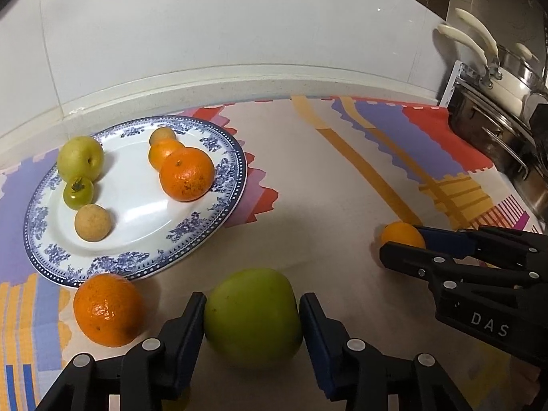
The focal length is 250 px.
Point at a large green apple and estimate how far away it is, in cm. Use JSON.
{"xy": [252, 320], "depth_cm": 9.1}
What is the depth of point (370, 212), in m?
0.20
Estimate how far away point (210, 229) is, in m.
0.16
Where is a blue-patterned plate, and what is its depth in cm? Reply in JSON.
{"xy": [155, 230], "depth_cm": 16.5}
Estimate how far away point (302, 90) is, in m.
0.30
